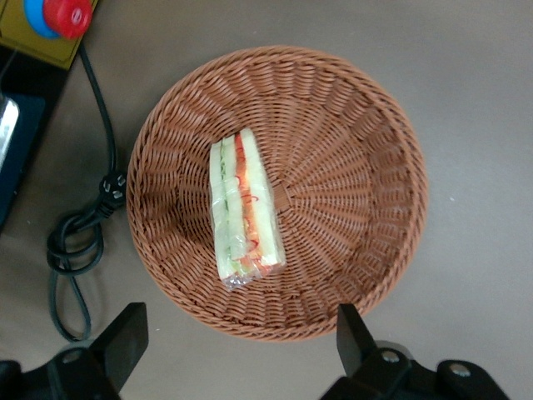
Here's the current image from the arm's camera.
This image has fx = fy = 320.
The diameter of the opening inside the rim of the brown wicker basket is 272 mm.
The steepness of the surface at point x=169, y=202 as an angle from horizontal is 58 deg.
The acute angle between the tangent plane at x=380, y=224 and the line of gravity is 37 deg.
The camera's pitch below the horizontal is 81 deg.
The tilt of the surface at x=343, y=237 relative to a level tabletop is 4 deg.
